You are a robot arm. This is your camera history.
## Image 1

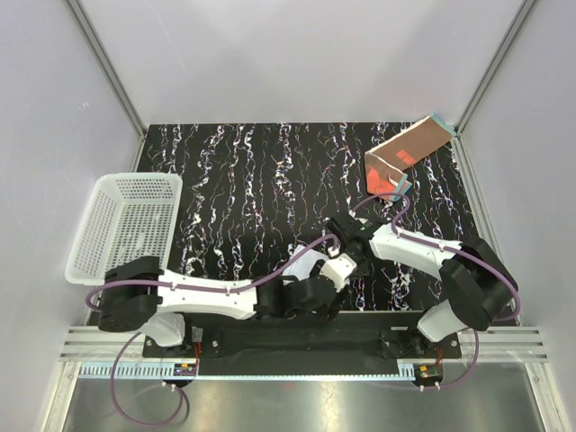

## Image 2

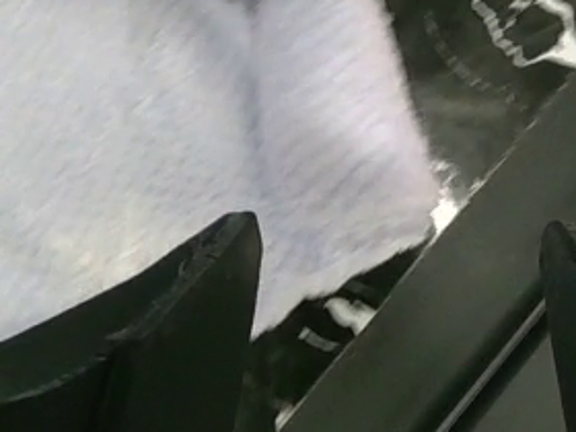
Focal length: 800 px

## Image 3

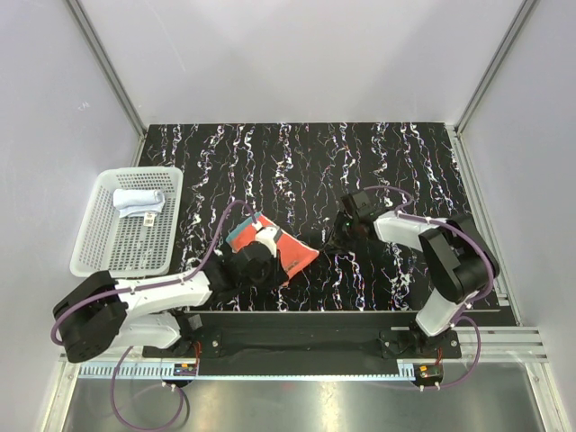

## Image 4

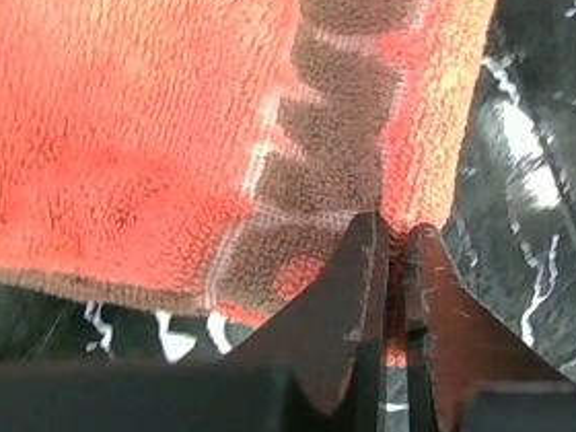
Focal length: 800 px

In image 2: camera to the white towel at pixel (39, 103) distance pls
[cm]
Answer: 24.4 cm.
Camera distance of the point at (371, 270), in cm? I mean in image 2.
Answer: Close to 24.1 cm.
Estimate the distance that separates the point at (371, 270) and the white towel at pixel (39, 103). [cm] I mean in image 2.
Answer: Close to 10.8 cm.
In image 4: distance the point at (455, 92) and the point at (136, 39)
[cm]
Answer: I'd say 6.4 cm.
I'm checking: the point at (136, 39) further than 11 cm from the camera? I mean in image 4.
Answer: Yes.
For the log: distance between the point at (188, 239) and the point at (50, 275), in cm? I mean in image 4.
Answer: Around 2.7 cm.
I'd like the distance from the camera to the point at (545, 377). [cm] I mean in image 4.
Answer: Approximately 7.9 cm.
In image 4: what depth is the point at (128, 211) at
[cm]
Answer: 15.8 cm, roughly.
